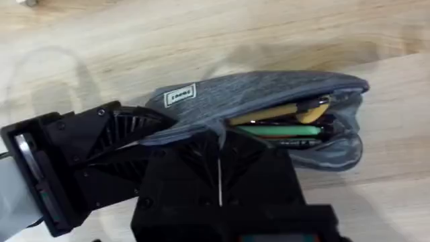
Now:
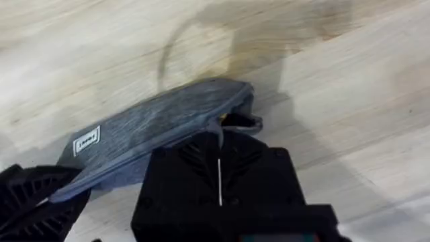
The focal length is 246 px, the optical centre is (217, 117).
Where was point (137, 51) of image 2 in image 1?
[244, 24]
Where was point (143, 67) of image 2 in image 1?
[246, 41]
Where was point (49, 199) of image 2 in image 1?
[139, 142]
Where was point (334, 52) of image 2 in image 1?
out of view
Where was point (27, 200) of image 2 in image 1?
[125, 136]
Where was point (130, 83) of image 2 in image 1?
[229, 54]
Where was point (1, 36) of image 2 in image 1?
out of view
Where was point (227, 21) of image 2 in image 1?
[343, 10]
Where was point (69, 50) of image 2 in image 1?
[179, 12]
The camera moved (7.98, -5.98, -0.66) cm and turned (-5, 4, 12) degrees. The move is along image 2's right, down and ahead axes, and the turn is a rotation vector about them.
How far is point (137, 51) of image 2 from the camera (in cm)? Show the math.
Same point in image 1: (244, 24)
Lens distortion: small
Without the rotation = (244, 24) rotated by (5, -4, -12) degrees = (205, -3)
Shift in x = 205 - 137 = 68 px
Pixels from centre = 205 - 217 = -12 px
Depth = (focal length * move right - pixels from centre * move ahead) / shift = (246 * 7.98 - (-12) * (-0.66)) / 68 = (1963.08 - 7.92) / 68 = 1955.16 / 68 = 28.8 cm
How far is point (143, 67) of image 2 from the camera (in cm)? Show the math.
Same point in image 1: (246, 41)
Lens distortion: small
Without the rotation = (246, 41) rotated by (5, -4, -12) degrees = (210, 14)
Shift in x = 210 - 143 = 67 px
Pixels from centre = 210 - 217 = -7 px
Depth = (focal length * move right - pixels from centre * move ahead) / shift = (246 * 7.98 - (-7) * (-0.66)) / 67 = (1963.08 - 4.62) / 67 = 1958.46 / 67 = 29.2 cm
